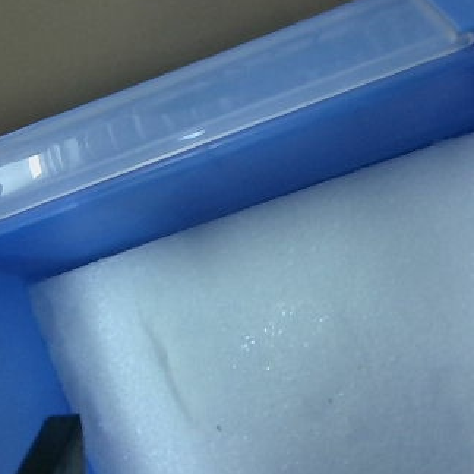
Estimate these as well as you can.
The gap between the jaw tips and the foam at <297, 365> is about 77 millimeters.
